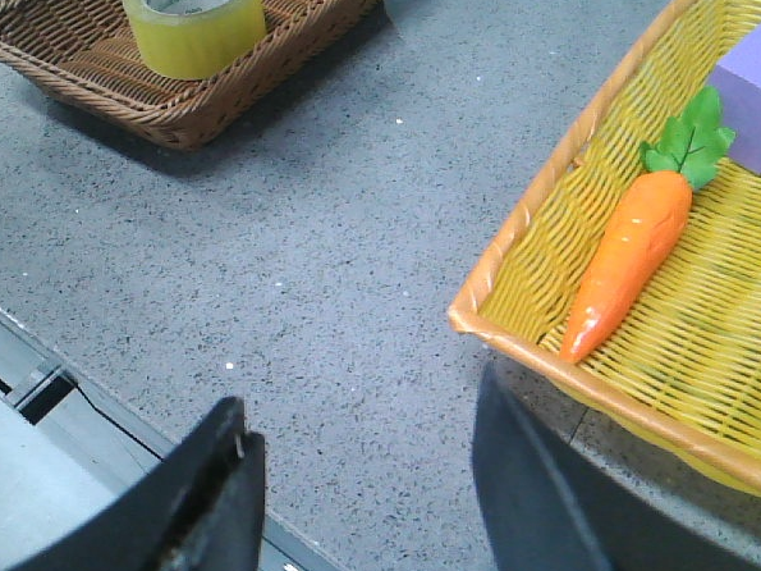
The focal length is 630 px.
Moving sideways, through which edge could the roll leave the frame after the shorter trip: left or right? Return JSON.
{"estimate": "left"}
If one person said the roll is left of the toy carrot and another said the toy carrot is left of the roll, which claim would be wrong, the second claim or the first claim? Return JSON.
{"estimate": "the second claim"}
Moving sideways at a steady speed, the toy carrot would exit the picture slowest by heading which way, left or right? Return JSON.
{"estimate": "left"}
